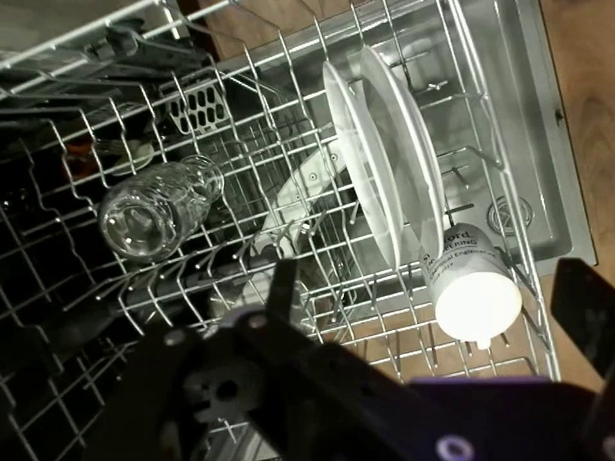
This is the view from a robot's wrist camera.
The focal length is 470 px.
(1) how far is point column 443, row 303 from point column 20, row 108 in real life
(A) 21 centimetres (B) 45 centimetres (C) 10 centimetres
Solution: B
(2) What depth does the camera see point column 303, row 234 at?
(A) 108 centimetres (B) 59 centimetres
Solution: B
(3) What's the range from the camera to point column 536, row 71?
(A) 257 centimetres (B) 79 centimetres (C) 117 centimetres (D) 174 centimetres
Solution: B
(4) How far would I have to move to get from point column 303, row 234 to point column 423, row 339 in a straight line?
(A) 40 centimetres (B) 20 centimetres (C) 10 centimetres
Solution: B
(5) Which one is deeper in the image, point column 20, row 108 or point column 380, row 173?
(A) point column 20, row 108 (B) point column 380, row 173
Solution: A
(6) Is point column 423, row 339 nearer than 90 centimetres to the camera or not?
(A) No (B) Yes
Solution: B
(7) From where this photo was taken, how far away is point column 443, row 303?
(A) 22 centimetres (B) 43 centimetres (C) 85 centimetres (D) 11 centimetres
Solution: B
